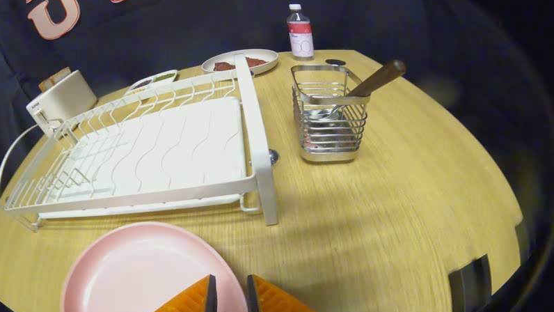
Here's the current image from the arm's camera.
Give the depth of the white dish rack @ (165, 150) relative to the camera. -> approx. 29.6 cm
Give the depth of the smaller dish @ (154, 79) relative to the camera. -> approx. 55.4 cm
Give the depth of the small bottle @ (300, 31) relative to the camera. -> approx. 48.0 cm
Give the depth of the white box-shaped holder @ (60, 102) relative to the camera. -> approx. 37.3 cm
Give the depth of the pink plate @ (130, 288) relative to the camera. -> approx. 14.1 cm
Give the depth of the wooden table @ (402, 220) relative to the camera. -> approx. 20.2 cm
